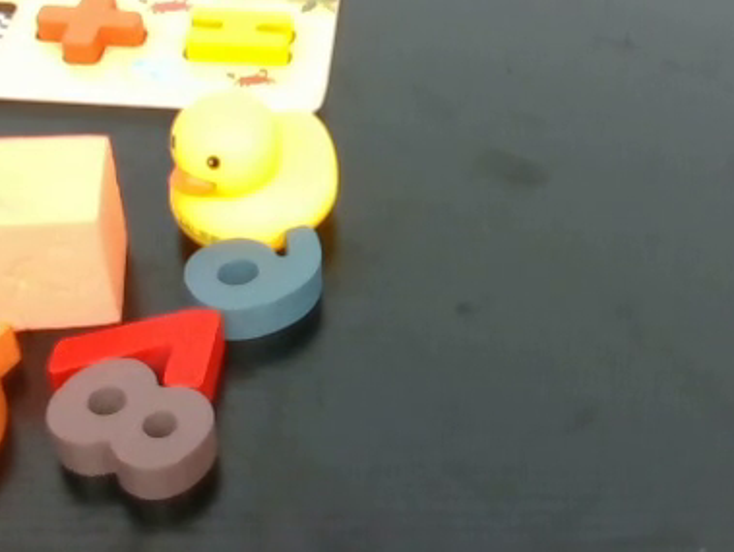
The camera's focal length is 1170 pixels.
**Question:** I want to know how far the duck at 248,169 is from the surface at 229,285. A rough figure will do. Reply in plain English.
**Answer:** The surface at 229,285 lies at a distance from the duck at 248,169 of about 3 cm.

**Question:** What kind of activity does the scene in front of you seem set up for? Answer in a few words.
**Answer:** Possibly sorting or picking up toys

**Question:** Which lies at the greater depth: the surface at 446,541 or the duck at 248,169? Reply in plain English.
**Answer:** Of the two, the surface at 446,541 and the duck at 248,169, the farther is the duck at 248,169.

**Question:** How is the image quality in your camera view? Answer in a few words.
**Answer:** Slightly blurry, with overexposed bright areas

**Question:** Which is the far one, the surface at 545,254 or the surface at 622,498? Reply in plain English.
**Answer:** Looking at the surface at 545,254 and the surface at 622,498, the one further back is the surface at 545,254.

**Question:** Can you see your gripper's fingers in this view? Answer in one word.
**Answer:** No

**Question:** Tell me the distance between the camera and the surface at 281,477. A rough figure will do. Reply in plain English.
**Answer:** The surface at 281,477 lies at roughly 25 cm from the camera.

